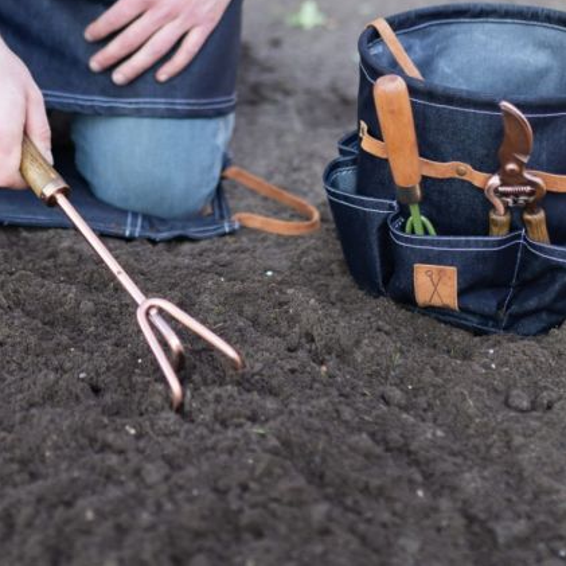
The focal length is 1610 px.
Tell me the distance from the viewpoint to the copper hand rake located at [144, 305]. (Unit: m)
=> 1.30 m.
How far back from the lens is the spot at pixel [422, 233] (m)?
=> 1.37 m.
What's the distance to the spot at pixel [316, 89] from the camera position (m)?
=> 2.00 m.
